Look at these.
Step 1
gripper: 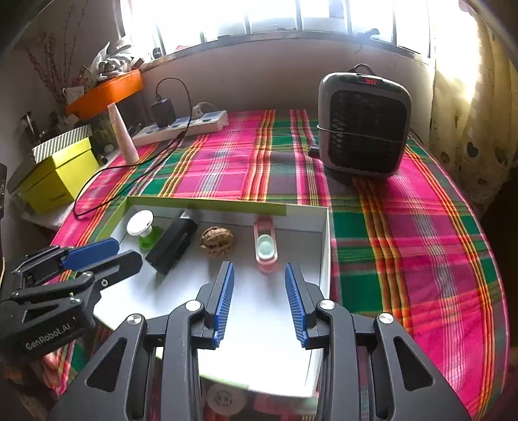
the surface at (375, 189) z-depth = 223 millimeters
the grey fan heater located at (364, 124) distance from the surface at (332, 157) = 60 millimeters
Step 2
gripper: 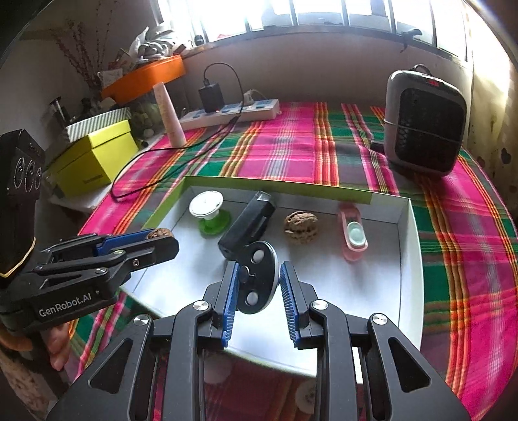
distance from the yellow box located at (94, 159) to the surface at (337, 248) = 473 millimeters
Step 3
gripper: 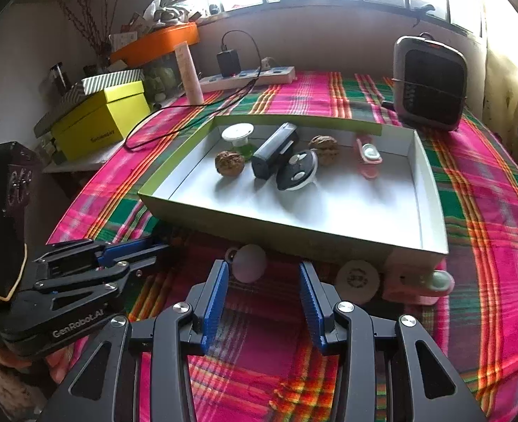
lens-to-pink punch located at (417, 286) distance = 98 millimeters
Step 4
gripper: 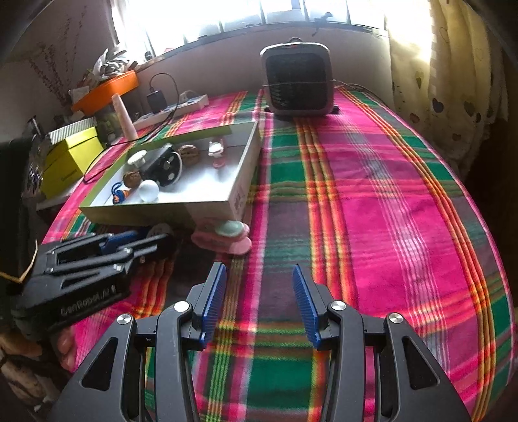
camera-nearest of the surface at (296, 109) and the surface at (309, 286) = the surface at (309, 286)
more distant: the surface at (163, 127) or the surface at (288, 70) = the surface at (163, 127)
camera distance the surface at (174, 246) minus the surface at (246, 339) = 45 millimeters
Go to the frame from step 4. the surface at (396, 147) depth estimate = 215 millimeters
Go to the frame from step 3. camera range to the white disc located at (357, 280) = 112 millimeters
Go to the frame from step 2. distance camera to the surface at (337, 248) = 161 millimeters
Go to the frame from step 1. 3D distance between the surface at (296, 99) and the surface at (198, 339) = 573 millimeters
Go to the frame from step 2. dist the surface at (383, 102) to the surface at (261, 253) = 563 millimeters
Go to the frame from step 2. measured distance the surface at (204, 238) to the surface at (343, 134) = 274 millimeters
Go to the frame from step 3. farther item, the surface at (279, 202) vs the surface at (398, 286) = the surface at (279, 202)
